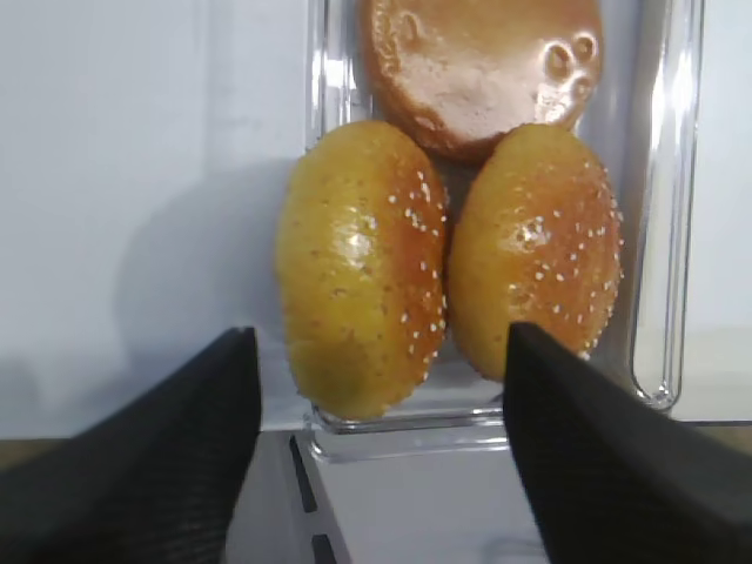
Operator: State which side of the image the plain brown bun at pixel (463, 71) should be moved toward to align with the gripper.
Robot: Left.
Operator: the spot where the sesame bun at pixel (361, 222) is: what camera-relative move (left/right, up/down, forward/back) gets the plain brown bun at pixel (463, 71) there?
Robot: 36 mm to the left, then 60 mm down, then 66 mm back.
